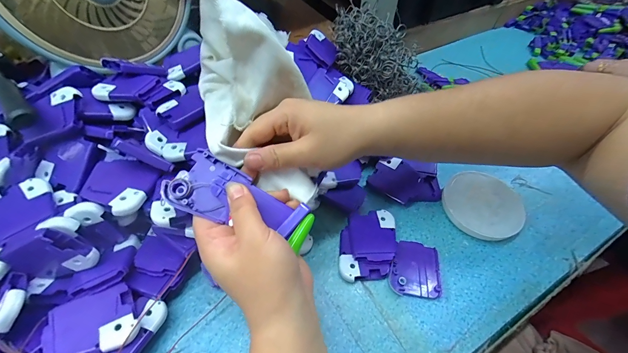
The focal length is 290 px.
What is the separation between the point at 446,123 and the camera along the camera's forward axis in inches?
9.32

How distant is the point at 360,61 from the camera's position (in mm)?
400

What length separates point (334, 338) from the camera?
0.273 metres

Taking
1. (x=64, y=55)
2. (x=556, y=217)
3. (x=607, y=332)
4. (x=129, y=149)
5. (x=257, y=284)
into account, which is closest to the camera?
(x=257, y=284)

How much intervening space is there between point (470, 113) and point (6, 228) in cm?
42.1

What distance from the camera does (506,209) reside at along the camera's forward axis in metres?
0.350

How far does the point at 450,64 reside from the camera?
0.554 metres

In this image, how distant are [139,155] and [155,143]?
39 mm

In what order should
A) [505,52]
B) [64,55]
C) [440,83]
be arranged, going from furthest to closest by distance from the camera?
[505,52] > [440,83] > [64,55]

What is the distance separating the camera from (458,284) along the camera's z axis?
30.6 cm

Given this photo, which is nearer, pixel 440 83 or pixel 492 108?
pixel 492 108

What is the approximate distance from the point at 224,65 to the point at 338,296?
9.92 inches

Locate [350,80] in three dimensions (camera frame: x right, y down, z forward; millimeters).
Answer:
(53, -137, 409)

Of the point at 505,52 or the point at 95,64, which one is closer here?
the point at 95,64

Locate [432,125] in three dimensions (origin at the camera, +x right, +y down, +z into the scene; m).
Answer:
(0.099, -0.043, 0.238)

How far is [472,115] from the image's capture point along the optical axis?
0.235m

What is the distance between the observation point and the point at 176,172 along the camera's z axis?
0.297 m

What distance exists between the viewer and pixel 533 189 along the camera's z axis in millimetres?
384

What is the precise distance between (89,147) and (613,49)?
932 mm

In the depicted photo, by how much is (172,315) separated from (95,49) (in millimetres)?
382

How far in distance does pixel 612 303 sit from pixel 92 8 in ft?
3.751

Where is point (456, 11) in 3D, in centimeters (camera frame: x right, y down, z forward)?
(27.5, -31.8, 55.1)

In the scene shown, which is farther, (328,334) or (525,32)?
(525,32)
